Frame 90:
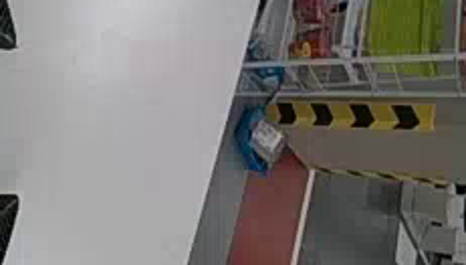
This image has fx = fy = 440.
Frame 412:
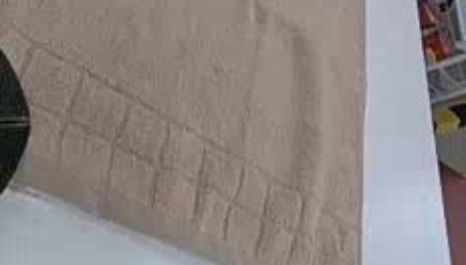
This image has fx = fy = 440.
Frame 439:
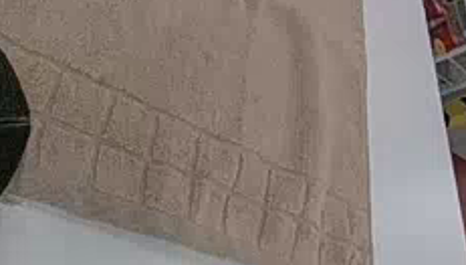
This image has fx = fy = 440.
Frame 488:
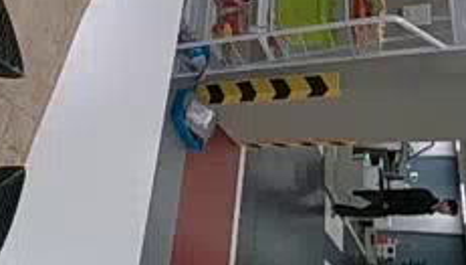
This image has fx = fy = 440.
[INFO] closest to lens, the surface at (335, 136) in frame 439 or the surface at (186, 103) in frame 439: surface at (186, 103) in frame 439
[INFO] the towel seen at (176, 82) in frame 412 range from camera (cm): 28
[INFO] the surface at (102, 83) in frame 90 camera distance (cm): 29
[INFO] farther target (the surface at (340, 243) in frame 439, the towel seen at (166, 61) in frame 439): surface at (340, 243) in frame 439
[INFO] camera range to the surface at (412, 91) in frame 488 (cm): 228
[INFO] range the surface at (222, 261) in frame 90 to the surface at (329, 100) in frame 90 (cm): 94
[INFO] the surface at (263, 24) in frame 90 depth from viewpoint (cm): 199
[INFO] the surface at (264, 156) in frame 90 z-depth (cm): 217
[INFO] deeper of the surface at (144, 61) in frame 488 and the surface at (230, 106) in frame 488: surface at (230, 106) in frame 488
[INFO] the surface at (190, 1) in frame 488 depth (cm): 217
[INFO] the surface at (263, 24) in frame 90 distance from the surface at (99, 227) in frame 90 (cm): 179
